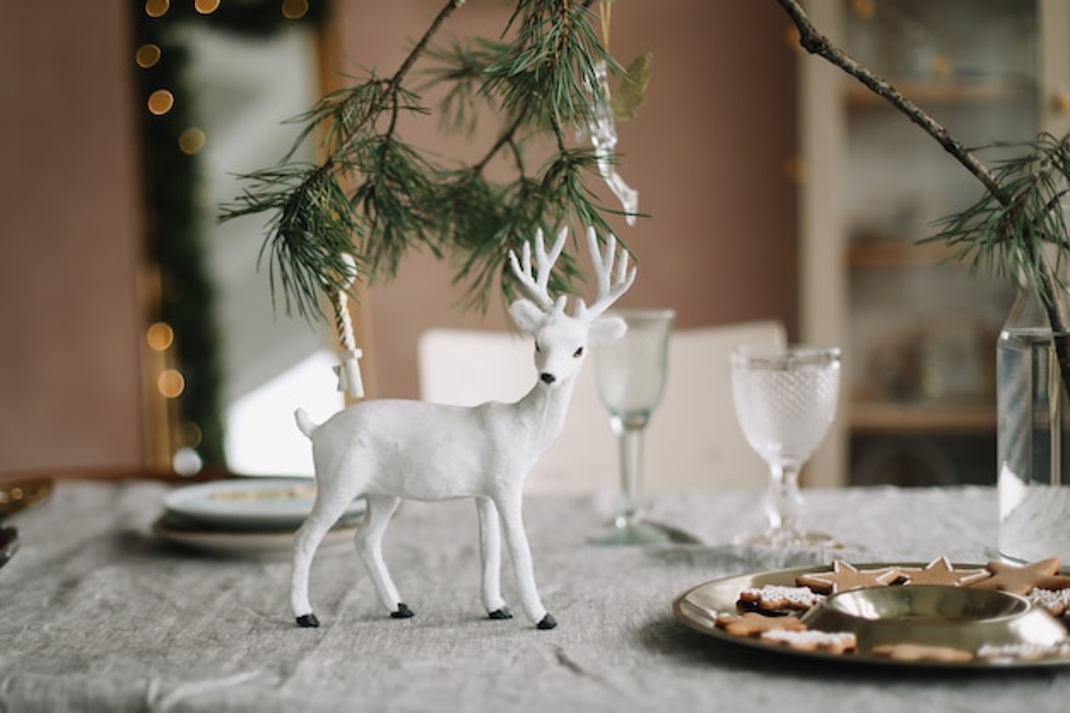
In this image, the depth of pixel x=217, y=549 is roughly 1.64 m.
In this image, the depth of pixel x=583, y=173 is roughly 1.49 m.
In this image, the depth of the gold metal plate near x=894, y=618 is roughly 1.26 m.
